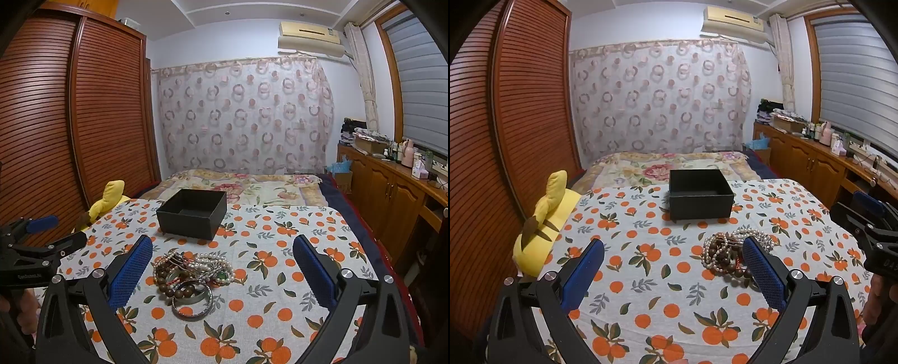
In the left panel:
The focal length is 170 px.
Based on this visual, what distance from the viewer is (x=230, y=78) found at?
1.861 metres

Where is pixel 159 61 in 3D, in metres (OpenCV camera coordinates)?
(-0.935, -1.883, 1.896)

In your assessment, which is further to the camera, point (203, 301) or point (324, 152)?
point (324, 152)

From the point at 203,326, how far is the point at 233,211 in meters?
0.311

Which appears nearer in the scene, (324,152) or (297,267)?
(297,267)

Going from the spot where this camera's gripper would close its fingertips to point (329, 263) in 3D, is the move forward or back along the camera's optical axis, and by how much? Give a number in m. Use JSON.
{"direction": "back", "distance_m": 0.057}

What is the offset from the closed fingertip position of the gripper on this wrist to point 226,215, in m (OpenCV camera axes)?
(0.008, 0.032, 0.308)

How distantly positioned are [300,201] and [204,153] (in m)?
1.562

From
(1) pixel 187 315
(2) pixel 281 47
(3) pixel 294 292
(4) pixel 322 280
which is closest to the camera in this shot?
(4) pixel 322 280

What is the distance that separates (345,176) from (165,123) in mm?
2373

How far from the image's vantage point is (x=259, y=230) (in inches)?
14.61

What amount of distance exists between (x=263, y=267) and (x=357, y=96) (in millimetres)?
2542

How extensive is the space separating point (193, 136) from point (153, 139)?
0.561m

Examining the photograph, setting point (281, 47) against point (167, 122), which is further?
point (167, 122)

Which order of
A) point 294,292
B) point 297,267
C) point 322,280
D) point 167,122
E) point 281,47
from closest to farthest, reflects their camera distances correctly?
point 322,280, point 294,292, point 297,267, point 281,47, point 167,122

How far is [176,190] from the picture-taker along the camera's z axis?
4.064 feet

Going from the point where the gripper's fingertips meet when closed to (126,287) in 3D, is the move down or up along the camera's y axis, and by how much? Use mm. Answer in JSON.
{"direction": "down", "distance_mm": 17}

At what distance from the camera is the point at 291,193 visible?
1157 mm

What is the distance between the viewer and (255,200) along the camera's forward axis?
112.2cm

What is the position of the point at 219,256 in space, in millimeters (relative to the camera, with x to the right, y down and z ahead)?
(-8, 125, 304)

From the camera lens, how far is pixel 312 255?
82 mm

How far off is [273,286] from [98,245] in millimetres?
394

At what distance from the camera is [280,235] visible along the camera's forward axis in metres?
0.347

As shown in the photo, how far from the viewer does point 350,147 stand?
1.581 metres

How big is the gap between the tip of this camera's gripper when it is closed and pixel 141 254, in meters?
0.063

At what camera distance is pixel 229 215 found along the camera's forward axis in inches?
17.17

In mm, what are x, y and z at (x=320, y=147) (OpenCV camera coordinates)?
(1249, -532, 1918)
